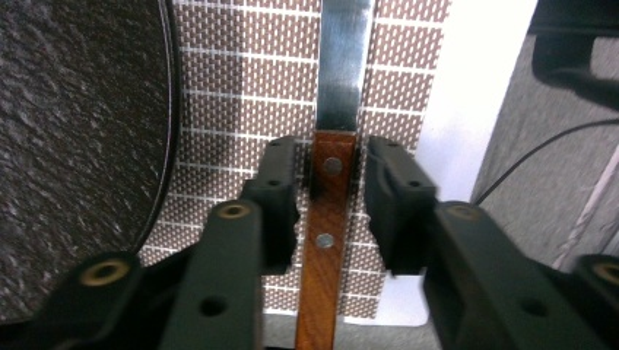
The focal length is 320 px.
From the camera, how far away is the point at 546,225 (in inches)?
27.78

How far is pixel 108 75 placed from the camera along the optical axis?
85mm

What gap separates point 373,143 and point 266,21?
0.047 metres

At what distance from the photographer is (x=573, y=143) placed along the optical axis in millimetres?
624

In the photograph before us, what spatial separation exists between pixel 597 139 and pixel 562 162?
7.0 cm

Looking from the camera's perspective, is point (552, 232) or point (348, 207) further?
point (552, 232)

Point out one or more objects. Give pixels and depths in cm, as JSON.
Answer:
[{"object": "knife", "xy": [336, 146], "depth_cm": 9.4}]

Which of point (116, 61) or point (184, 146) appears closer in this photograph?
point (116, 61)

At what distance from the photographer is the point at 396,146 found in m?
0.094

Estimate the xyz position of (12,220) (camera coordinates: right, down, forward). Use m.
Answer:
(-0.102, 0.016, 0.108)

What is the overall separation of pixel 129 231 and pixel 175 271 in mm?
47

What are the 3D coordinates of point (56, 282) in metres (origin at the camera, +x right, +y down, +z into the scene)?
(-0.089, 0.038, 0.110)

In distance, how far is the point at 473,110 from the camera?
0.321 feet

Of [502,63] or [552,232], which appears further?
[552,232]

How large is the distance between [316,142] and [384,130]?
0.078 feet

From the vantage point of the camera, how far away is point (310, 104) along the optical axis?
10.0 cm

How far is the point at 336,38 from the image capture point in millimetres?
90

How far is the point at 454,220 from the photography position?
0.215 feet
